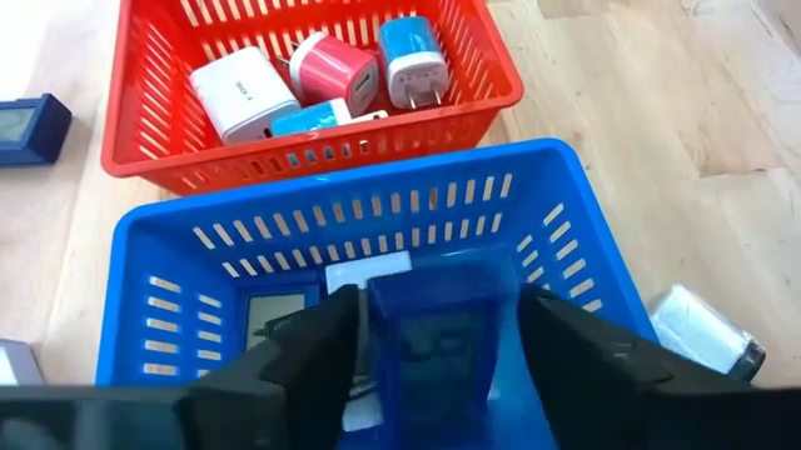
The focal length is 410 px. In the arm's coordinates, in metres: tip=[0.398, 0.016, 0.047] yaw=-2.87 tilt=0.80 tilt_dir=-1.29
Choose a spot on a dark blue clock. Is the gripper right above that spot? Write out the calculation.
Dark blue clock: at (34, 118)
Spot straight below the gripper: (441, 299)
Error right in the image ≈ -0.196 m
Error up in the image ≈ 0.109 m
Image right, in the arm's axes = (cos(yaw), sin(yaw)) = (cos(-2.87), sin(-2.87)) = (-0.963, -0.268)
Image up, in the arm's axes = (-sin(yaw), cos(yaw)) = (0.268, -0.963)
Move = error right × image right + error up × image up = -0.196 × (-0.963, -0.268) + 0.109 × (0.268, -0.963) = (0.218, -0.052) m
Target = tip + move = (0.398, 0.016) + (0.218, -0.052) = (0.616, -0.036) m
Length of the move = √(0.218² + (-0.052)²) = 0.224 m
Lined up (within 0.02 m)? 0.224 ≥ 0.02, so no
